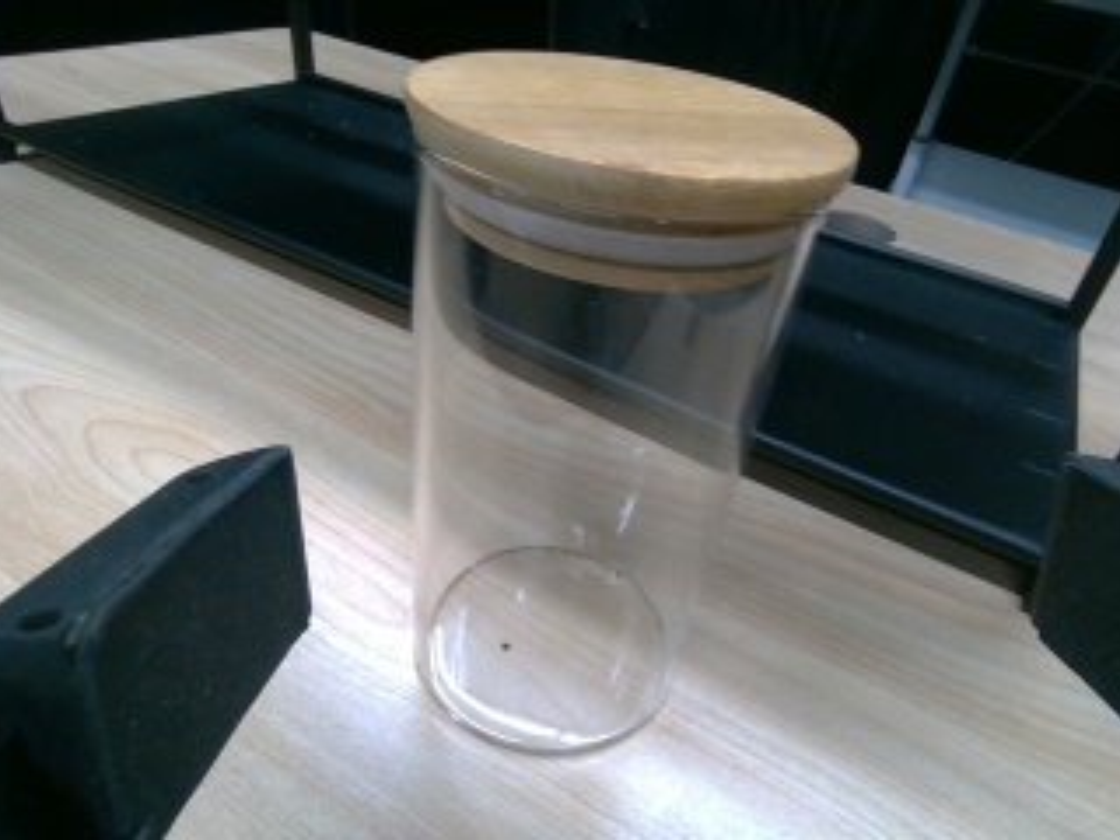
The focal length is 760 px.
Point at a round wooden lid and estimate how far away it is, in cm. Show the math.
Position in the image: (631, 138)
Endpoints: (407, 106), (851, 170)
Apparent size = √((851 − 407)² + (170 − 106)²) = 449 px
Real size ≈ 6.0 cm
Distance from the camera = focal length × real size ÷ apparent size = 760 × 6.0 ÷ 449 = 10.2 cm
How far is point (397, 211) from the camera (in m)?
0.354
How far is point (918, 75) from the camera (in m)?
1.808
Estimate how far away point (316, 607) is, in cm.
18.7
